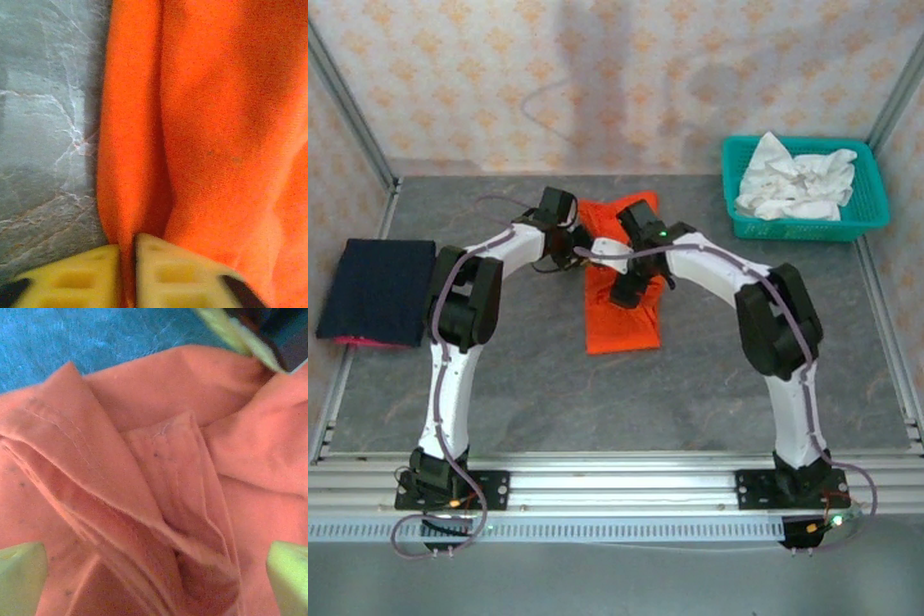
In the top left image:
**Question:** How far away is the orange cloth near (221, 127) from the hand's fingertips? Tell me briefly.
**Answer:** Distance from the claw tips to the orange cloth near (221, 127) is estimated at 55 millimeters.

